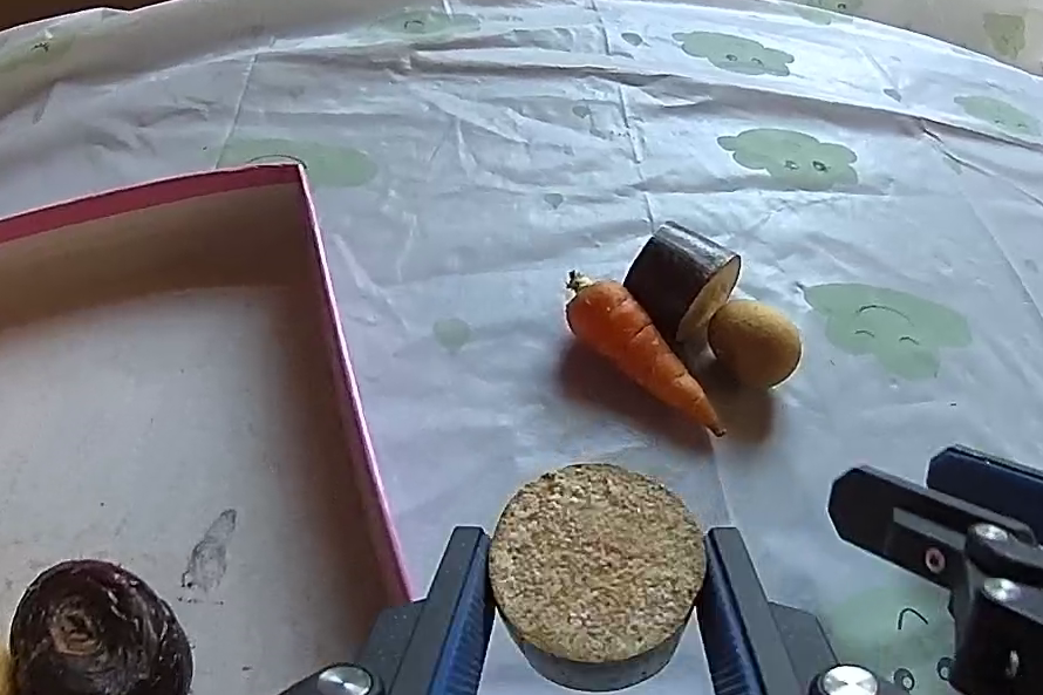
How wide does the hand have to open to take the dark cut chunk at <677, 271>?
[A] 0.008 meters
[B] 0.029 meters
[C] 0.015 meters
[B] 0.029 meters

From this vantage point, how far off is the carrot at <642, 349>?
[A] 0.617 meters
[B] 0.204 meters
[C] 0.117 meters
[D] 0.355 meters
[B] 0.204 meters

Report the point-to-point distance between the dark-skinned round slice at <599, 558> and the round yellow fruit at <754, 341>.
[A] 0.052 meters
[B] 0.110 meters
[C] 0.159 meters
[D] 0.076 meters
[B] 0.110 meters

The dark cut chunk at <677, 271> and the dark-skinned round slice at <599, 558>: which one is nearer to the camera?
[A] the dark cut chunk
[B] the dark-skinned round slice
[B] the dark-skinned round slice

